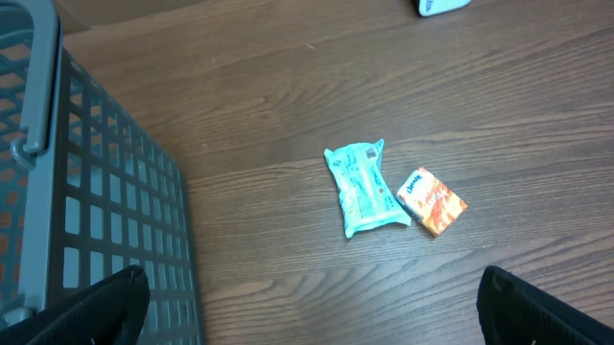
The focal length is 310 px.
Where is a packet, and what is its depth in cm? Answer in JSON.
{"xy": [371, 209], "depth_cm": 39.1}
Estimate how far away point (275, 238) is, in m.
0.426
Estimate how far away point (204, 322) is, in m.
0.403
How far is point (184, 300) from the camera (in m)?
0.345
